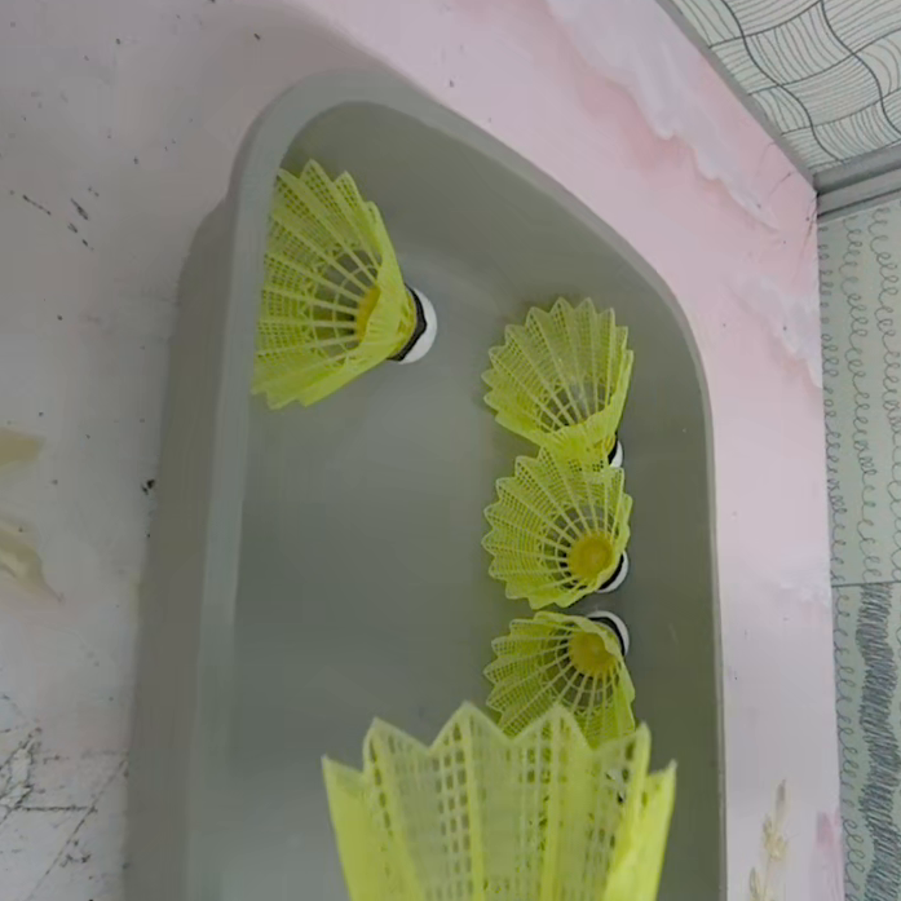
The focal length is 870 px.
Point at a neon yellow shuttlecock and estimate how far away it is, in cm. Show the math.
Pixel: (553, 381)
Edge pixels: (536, 445), (587, 300)
Apparent size = sqrt((587 - 536)^2 + (445 - 300)^2) = 154 px
Physical size: about 6.2 cm
Distance from the camera = focal length * physical size / apparent size = 870 * 6.2 / 154 = 35.0 cm
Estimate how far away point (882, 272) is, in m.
0.781
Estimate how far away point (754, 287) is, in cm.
62.1
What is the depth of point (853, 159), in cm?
77.2
